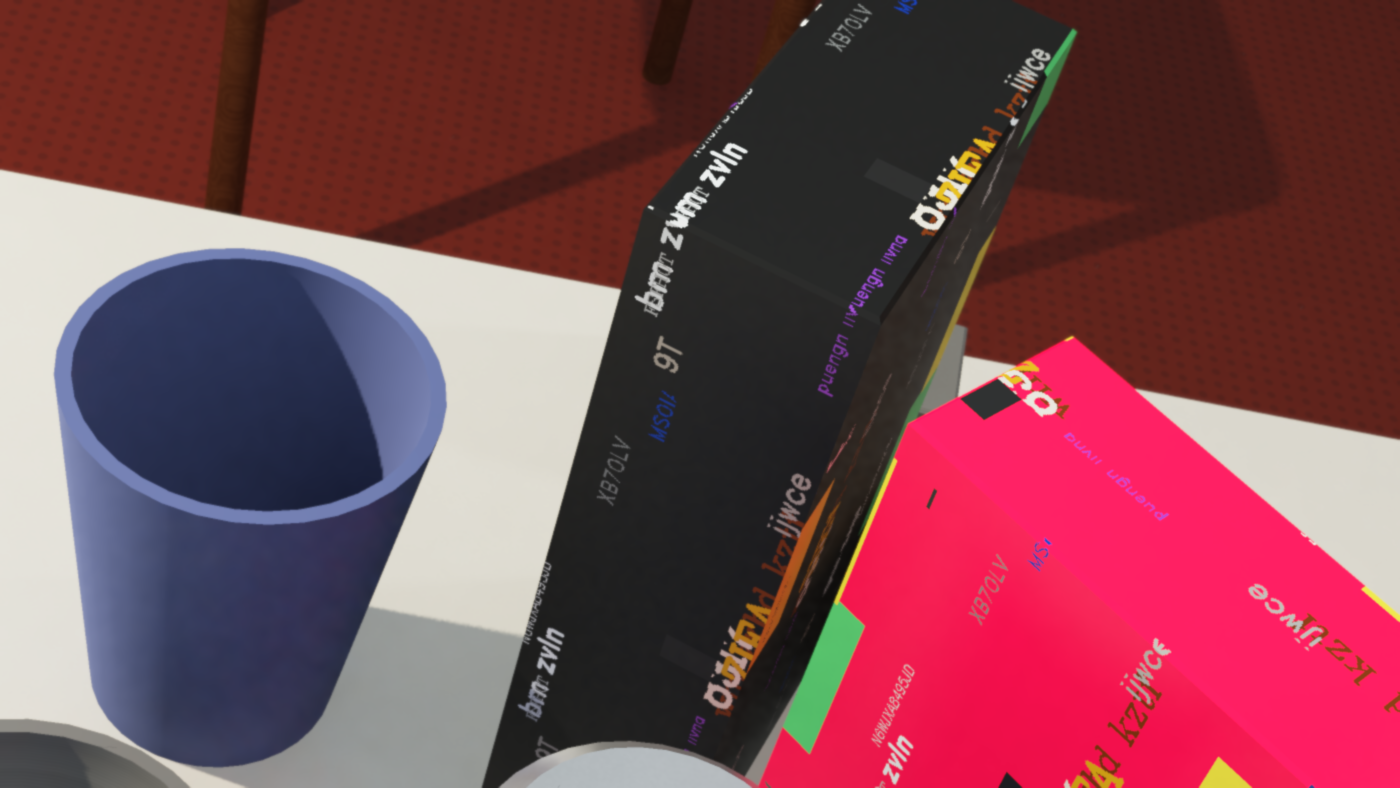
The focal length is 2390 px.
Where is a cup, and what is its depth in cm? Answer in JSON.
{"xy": [238, 430], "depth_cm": 48.3}
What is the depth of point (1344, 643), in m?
0.324
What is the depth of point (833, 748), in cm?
37.6
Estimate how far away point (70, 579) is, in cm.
50.2
